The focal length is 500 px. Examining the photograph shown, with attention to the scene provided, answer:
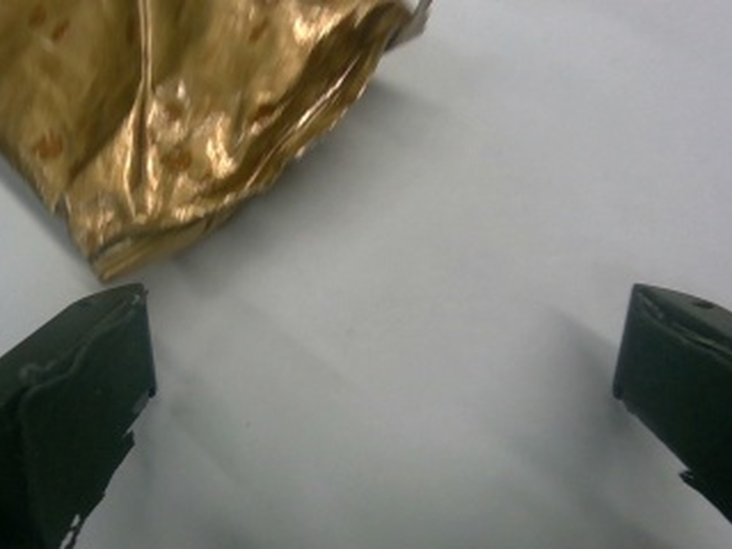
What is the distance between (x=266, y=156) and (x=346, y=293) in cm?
3.6

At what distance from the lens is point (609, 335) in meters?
0.116

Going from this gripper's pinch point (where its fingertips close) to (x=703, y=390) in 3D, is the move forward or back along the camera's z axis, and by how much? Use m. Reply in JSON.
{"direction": "back", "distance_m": 0.039}

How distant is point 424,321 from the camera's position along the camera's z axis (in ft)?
0.379

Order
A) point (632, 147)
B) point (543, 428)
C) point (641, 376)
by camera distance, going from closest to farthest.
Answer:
point (641, 376) → point (543, 428) → point (632, 147)

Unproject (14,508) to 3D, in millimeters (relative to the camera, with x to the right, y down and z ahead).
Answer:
(-40, 27, 54)

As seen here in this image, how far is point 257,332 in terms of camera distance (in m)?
0.113

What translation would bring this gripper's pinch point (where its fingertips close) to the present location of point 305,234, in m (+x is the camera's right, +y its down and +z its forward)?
(-0.018, -0.016, 0.010)

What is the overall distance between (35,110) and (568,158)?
13.3 cm

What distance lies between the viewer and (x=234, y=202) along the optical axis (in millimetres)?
108

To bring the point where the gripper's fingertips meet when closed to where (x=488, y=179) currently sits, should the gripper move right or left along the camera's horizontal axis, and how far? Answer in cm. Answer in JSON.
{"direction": "right", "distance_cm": 2.8}

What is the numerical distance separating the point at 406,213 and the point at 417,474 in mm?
61

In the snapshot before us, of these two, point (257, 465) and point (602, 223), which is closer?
point (257, 465)

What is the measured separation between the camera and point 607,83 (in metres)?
0.139

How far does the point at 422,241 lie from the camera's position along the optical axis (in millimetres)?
122

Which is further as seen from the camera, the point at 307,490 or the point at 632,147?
the point at 632,147

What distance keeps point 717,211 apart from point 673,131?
0.079ft

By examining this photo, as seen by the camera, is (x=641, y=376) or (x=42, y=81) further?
(x=42, y=81)

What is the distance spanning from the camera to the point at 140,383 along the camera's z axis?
0.263 ft

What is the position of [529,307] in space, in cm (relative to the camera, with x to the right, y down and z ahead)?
(3.8, 0.8, 11.7)

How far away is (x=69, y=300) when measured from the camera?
115 millimetres

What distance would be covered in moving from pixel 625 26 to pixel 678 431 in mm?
120

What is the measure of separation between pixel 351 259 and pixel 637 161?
79 millimetres

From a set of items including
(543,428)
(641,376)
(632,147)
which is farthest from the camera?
(632,147)

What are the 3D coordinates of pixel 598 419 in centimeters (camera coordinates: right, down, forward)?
(5.0, 3.1, 10.9)

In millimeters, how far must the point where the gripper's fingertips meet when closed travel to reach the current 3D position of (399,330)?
8

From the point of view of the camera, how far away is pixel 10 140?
114mm
